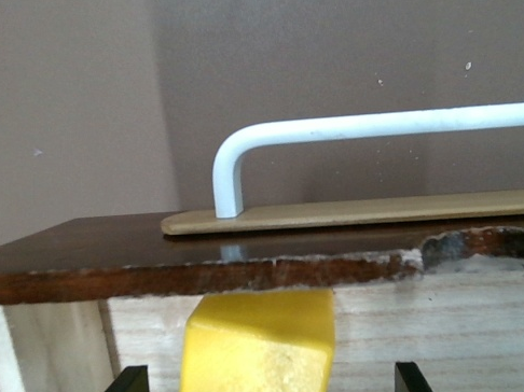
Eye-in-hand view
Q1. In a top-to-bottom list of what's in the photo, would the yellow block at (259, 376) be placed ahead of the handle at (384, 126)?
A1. no

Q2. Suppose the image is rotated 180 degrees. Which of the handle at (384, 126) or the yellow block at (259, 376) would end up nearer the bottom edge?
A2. the handle

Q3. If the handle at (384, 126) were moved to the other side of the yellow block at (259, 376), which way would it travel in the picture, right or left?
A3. left

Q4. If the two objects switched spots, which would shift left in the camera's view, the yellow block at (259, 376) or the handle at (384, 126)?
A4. the handle

